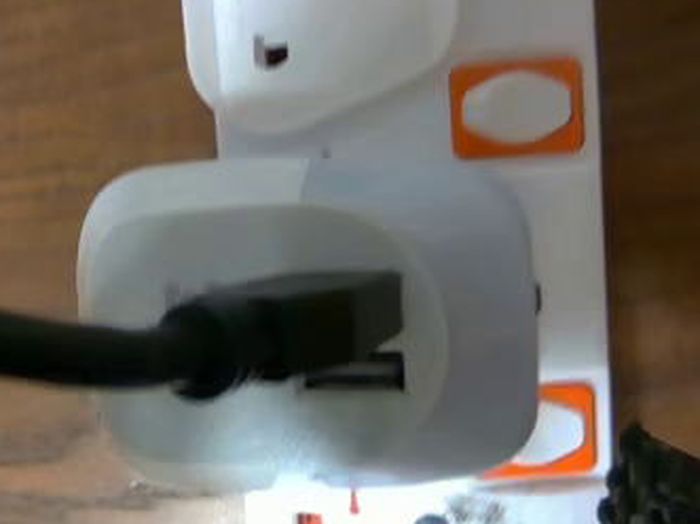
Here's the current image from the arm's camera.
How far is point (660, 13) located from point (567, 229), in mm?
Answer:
46 mm
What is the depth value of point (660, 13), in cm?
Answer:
13.2 cm
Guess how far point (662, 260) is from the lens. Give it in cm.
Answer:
13.5 cm
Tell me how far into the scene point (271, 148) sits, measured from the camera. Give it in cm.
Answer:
12.1 cm
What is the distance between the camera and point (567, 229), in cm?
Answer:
11.8 cm
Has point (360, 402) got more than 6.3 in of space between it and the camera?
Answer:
nope
